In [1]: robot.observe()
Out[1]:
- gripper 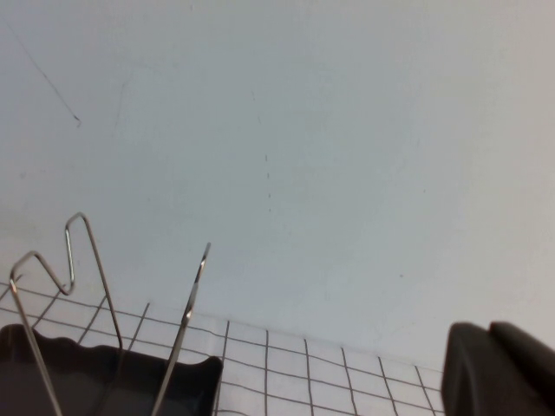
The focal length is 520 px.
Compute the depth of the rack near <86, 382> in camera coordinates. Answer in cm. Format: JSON {"value_cm": 49.2}
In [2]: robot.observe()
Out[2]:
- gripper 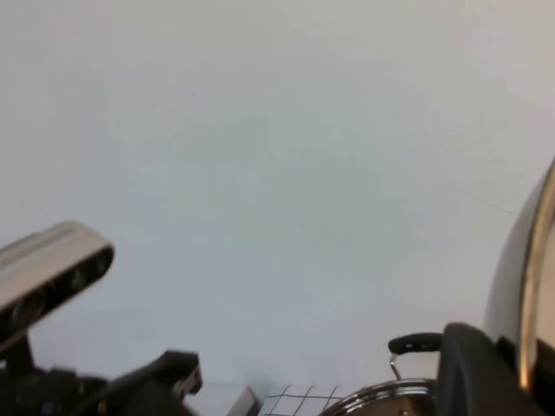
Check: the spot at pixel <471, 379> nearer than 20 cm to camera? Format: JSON {"value": true}
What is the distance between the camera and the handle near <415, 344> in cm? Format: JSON {"value_cm": 55.3}
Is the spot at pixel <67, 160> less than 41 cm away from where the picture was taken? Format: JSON {"value": false}
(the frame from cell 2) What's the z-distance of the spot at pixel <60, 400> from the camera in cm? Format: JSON {"value_cm": 20.9}
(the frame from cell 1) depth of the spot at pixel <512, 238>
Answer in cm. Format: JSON {"value_cm": 63.1}
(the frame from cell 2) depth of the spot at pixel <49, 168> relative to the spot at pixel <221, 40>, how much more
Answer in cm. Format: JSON {"value_cm": 28.1}
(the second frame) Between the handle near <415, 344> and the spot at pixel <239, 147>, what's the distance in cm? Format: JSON {"value_cm": 31.8}
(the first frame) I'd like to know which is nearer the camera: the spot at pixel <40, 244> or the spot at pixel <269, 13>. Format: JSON {"value": "spot at pixel <269, 13>"}
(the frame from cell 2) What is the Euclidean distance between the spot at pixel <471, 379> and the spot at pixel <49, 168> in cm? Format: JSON {"value_cm": 89.6}
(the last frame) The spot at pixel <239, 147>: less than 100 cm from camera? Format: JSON {"value": true}
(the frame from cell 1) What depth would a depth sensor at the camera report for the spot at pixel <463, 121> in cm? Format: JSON {"value_cm": 57.6}
